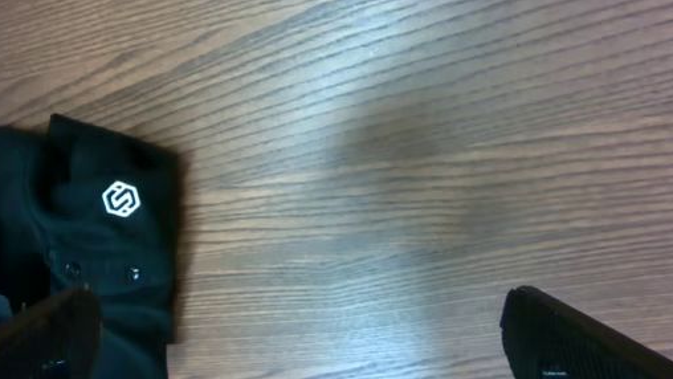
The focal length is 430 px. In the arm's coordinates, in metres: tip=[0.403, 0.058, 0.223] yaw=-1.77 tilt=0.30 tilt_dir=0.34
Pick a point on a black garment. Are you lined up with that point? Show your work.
Black garment: pixel (58, 244)
Where the gripper would land: (350, 144)
Gap right in the image ≈ -0.214 m
Gap up in the image ≈ -0.076 m
Image right, in the arm's axes = (cos(yaw), sin(yaw)) = (cos(-1.77), sin(-1.77)) = (-0.198, -0.980)
Image up, in the arm's axes = (-sin(yaw), cos(yaw)) = (0.980, -0.198)
Move = gap right * image right + gap up * image up = -0.214 * (-0.198, -0.980) + (-0.076) * (0.980, -0.198) = (-0.032, 0.225) m
Goal = tip + move = (0.403, 0.058) + (-0.032, 0.225) = (0.371, 0.283) m
Length of the move = sqrt((-0.032)^2 + 0.225^2) = 0.227 m
Lined up (within 0.02 m)? 0.227 >= 0.02, so no
